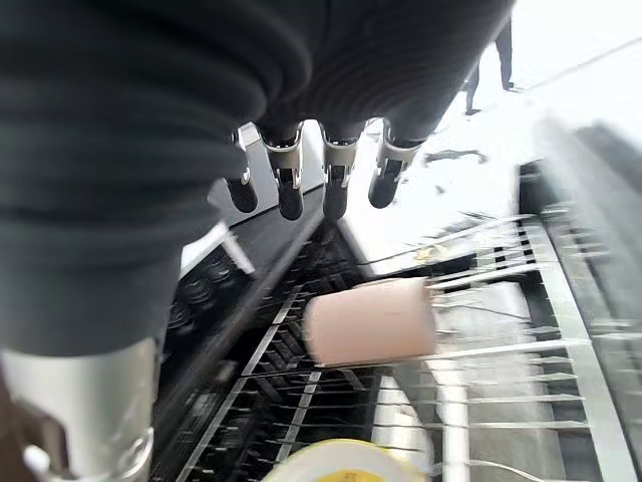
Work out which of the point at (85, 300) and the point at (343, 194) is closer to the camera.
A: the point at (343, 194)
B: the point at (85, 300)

B

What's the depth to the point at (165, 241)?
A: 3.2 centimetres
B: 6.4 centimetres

B

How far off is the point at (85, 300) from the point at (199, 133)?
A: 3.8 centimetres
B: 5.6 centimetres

A

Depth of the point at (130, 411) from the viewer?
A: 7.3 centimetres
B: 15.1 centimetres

A

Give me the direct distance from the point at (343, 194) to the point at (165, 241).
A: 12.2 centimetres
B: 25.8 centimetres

A

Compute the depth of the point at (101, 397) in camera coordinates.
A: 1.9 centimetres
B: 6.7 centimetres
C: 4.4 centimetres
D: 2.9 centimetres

B

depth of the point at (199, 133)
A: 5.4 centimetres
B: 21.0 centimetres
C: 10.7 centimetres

A

